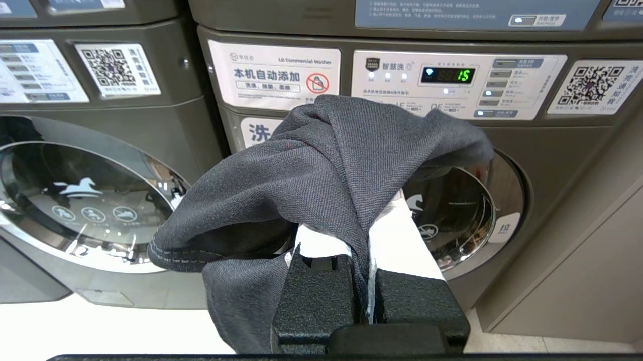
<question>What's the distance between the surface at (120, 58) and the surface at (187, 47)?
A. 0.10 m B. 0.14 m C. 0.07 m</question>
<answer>A. 0.10 m</answer>
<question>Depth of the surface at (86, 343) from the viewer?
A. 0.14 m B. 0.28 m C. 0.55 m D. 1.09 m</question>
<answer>D. 1.09 m</answer>
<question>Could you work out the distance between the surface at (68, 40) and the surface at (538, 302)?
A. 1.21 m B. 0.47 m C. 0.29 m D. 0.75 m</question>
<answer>A. 1.21 m</answer>
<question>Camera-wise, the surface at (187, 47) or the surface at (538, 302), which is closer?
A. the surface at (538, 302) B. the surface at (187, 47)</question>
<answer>B. the surface at (187, 47)</answer>
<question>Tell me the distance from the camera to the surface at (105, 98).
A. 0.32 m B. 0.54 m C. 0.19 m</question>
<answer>B. 0.54 m</answer>
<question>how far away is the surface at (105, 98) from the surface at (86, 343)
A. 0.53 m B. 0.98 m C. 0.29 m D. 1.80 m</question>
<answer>B. 0.98 m</answer>
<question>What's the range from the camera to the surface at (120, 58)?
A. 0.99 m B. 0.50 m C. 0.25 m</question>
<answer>B. 0.50 m</answer>
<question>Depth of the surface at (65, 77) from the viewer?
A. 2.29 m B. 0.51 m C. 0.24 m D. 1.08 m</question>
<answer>B. 0.51 m</answer>
